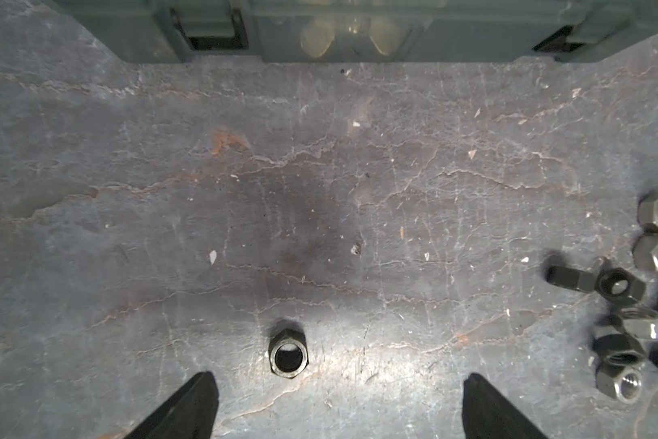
- Cropping in from just one edge, from which edge, top or bottom, would the wing nut at (318, 37) survive longer than the lone black hex nut at (289, 355)?
- bottom
- If the photo is cropped starting at the lower edge, would the wing nut at (318, 37) be removed before the lone black hex nut at (289, 355)?
- no
